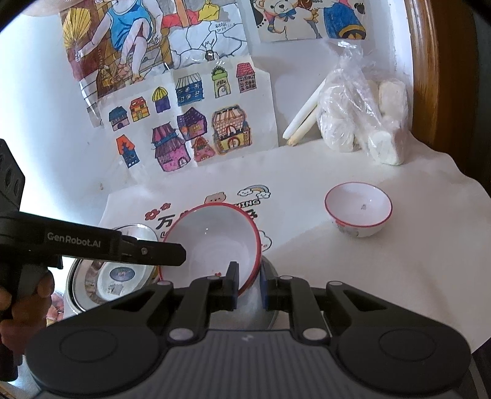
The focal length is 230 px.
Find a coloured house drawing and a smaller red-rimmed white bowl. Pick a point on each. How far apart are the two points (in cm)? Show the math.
Coloured house drawing: at (190, 117), depth ≈ 43.1 cm
Smaller red-rimmed white bowl: at (358, 209), depth ≈ 29.2 cm
Gap in the image plane ≈ 33.4 cm
Depth gap = 43.1 − 29.2 = 13.9 cm
Total distance = √(gap in the image plane² + depth gap²) = √(33.4² + 13.9²) = 36.2 cm
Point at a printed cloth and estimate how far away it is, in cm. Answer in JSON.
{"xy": [368, 276], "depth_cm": 21.6}
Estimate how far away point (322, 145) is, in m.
0.459
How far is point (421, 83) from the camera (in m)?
0.330
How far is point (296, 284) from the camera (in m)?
0.092
